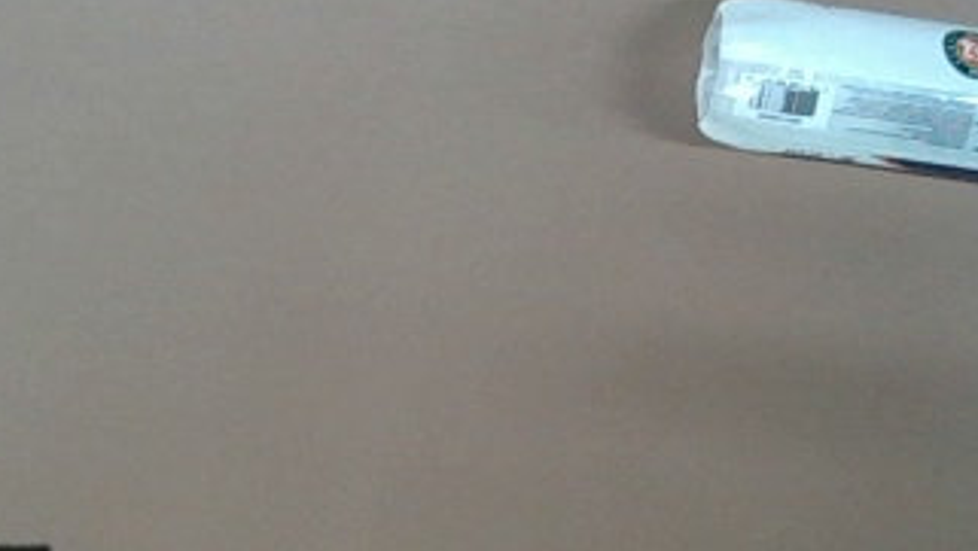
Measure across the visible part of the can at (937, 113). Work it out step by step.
Real span ≈ 7.0 cm
Endpoints: (930, 172), (950, 24)
Apparent span = √((950 - 930)² + (172 - 24)²) = 149 px
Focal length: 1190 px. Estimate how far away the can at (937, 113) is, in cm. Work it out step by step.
Distance from the camera = focal length × real span / apparent span = 1190 × 7.0 / 149 = 55.9 cm
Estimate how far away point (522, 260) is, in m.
0.641
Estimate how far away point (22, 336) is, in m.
0.661
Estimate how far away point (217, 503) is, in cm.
67.1
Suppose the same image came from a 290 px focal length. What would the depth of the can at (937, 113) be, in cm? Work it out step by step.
Distance from the camera = focal length × real span / apparent span = 290 × 7.0 / 149 = 13.6 cm
